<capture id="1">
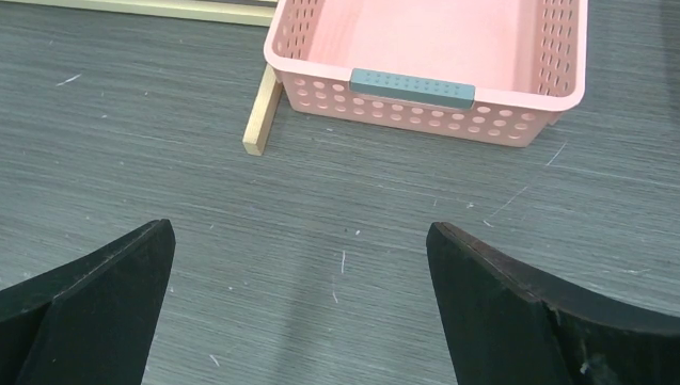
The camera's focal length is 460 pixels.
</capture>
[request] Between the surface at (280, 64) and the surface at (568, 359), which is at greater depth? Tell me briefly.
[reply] The farther one is the surface at (280, 64).
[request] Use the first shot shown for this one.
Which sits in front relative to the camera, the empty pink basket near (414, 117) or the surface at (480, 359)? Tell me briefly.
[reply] The surface at (480, 359), by the look of it.
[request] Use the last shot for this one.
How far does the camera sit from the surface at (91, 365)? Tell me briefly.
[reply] Somewhere near 0.092 meters.
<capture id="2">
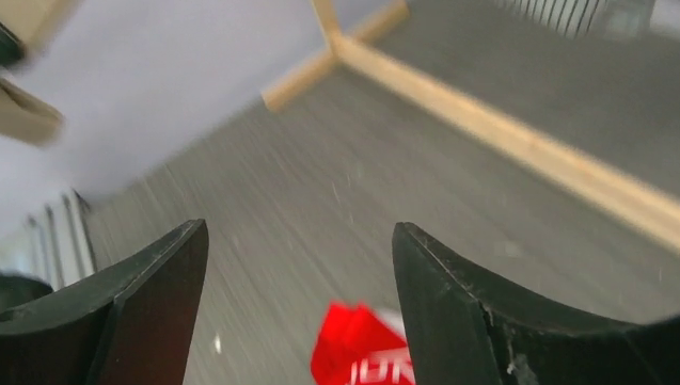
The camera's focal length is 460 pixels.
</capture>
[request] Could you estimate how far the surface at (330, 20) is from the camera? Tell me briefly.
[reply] I'd estimate 0.649 meters.
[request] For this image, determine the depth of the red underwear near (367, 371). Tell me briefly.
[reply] The depth is 0.344 meters.
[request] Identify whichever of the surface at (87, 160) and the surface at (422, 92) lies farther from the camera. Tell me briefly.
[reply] It's the surface at (87, 160).
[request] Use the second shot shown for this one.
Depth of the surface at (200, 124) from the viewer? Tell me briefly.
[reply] About 0.749 meters from the camera.
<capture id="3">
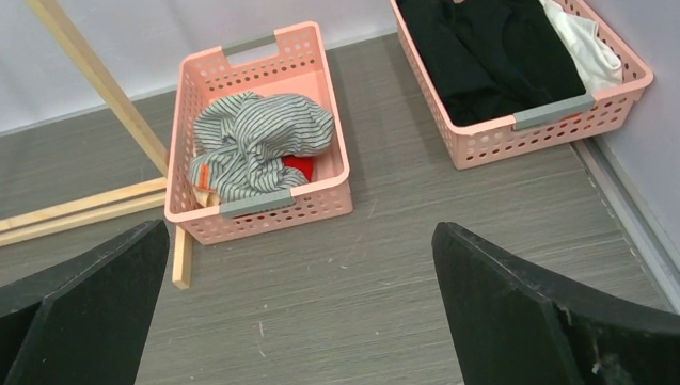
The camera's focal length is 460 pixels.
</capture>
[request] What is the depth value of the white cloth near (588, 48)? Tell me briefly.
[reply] Approximately 0.538 meters.
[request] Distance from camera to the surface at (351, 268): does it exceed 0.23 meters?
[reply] yes
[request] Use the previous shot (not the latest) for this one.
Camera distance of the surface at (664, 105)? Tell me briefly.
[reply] I'd estimate 0.482 meters.
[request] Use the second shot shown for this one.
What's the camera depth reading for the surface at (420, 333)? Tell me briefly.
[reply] 0.119 meters, roughly.
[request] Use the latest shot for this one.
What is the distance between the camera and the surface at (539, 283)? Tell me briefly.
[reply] Roughly 0.095 meters.
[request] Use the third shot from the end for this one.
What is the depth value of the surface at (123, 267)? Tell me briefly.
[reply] Somewhere near 0.107 meters.
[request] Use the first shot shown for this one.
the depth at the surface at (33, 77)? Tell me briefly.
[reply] I'd say 0.419 meters.
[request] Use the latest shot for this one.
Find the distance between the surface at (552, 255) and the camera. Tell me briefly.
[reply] 0.480 meters or so.
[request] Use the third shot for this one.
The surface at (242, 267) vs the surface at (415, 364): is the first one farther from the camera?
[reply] yes
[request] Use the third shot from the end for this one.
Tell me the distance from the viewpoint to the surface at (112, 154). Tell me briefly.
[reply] Around 0.385 meters.
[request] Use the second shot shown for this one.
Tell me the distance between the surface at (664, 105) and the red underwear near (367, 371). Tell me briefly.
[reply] Straight line: 0.401 meters.
